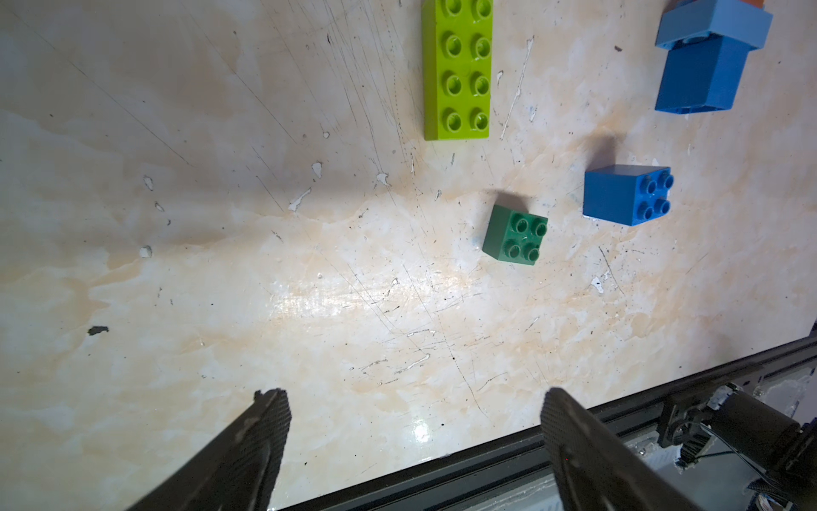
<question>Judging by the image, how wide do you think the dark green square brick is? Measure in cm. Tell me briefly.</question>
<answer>I'd say 3.6 cm.</answer>
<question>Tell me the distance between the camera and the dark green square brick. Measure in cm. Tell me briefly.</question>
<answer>The dark green square brick sits about 18.3 cm away.</answer>
